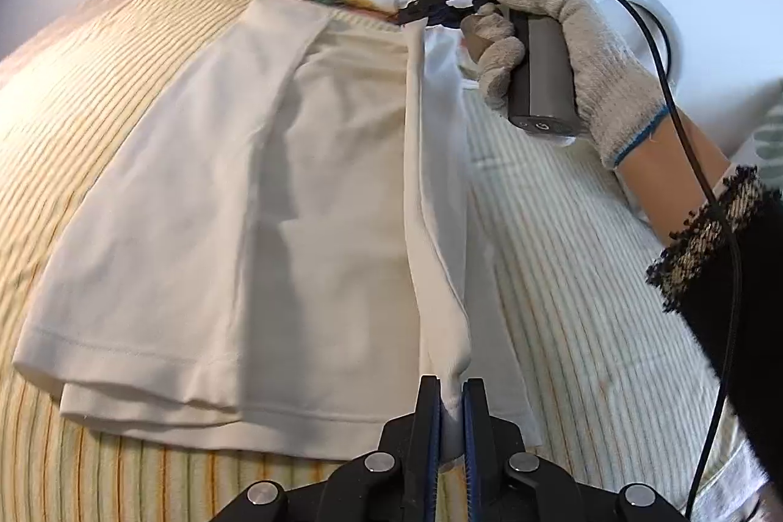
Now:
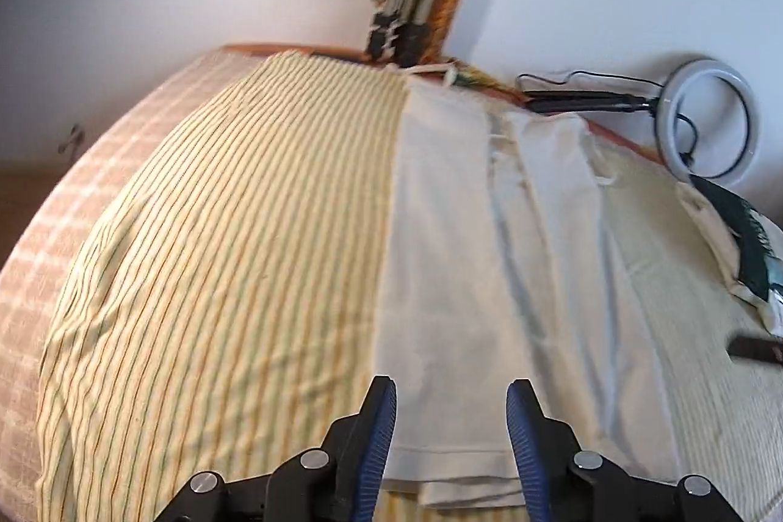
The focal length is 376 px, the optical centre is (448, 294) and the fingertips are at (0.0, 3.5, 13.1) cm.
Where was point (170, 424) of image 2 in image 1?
out of view
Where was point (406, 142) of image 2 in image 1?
[219, 41]
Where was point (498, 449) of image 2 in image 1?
[171, 356]
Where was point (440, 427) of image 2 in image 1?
[106, 314]
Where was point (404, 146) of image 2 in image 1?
[214, 44]
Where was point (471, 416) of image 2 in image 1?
[150, 307]
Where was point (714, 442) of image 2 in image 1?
[599, 394]
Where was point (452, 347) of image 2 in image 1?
[155, 221]
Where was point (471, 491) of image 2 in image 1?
[121, 409]
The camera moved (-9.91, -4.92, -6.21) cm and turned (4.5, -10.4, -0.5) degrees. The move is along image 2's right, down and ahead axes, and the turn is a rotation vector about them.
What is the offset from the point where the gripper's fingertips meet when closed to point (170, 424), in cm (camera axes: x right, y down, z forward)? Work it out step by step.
Same point in image 1: out of view, so can't triangulate
Estimated depth ~ 13.6 cm
Right of the camera ~ -13.3 cm
Down from the camera ~ 6.2 cm
Offset = (right, down, depth) - fingertips = (-13.3, 6.2, 13.6) - (0.0, 3.5, 13.1) = (-13.3, 2.7, 0.5) cm
Between the fingers? no
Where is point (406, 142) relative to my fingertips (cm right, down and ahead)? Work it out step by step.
Same point in image 1: (219, 41)
Lens distortion: too large to triangulate
Estimated depth ~ 30.8 cm
Right of the camera ~ -3.6 cm
Down from the camera ~ -13.2 cm
Offset = (right, down, depth) - fingertips = (-3.6, -13.2, 30.8) - (0.0, 3.5, 13.1) = (-3.6, -16.7, 17.7) cm
Between the fingers? no
